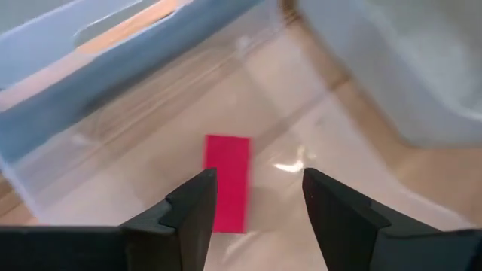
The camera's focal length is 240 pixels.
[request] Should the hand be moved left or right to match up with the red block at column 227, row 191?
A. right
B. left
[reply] B.
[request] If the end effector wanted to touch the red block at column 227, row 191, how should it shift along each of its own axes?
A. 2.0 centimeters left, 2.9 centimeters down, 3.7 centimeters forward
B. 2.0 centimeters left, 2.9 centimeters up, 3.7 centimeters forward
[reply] A.
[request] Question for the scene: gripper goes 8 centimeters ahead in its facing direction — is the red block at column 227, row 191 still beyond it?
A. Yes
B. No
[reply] B.
